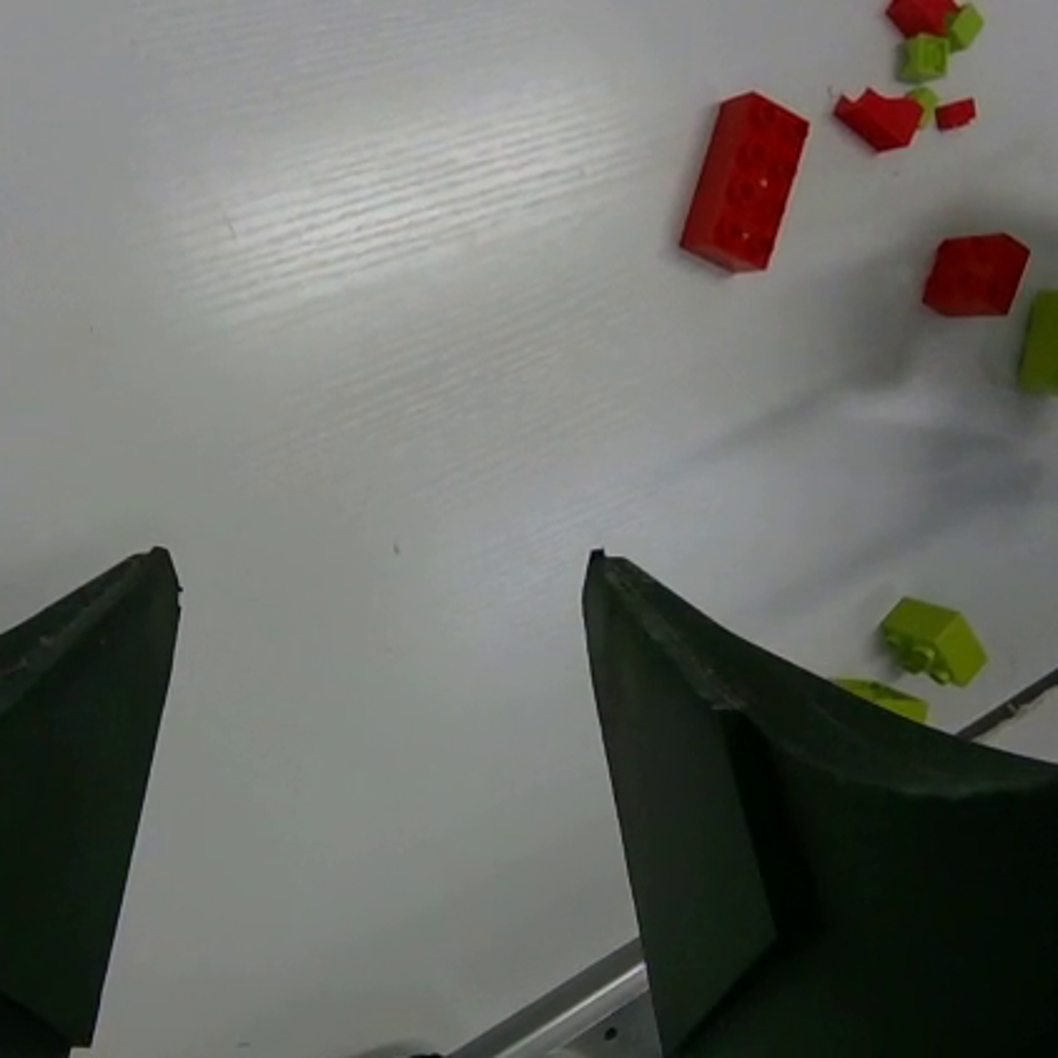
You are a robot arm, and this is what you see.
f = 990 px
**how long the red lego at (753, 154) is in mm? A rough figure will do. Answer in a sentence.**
I'd say 66 mm.

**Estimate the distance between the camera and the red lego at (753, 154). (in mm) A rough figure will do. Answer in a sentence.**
Its depth is about 385 mm.

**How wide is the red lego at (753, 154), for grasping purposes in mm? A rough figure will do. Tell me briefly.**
Somewhere near 36 mm.

